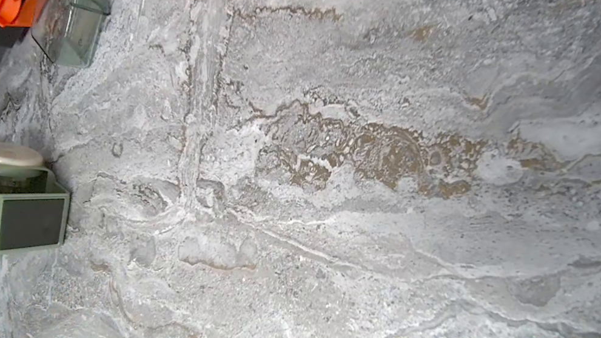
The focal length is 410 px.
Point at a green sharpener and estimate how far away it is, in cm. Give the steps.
Location: (17, 200)
Opposite edges: (11, 251), (18, 167)
Apparent size = √((18 - 11)² + (251 - 167)²) = 84 px
Physical size ≈ 6.7 cm
Depth = focal length × physical size / apparent size = 410 × 6.7 / 84 = 32.7 cm
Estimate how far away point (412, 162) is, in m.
0.188
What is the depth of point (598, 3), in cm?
14.9
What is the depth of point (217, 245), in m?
0.257
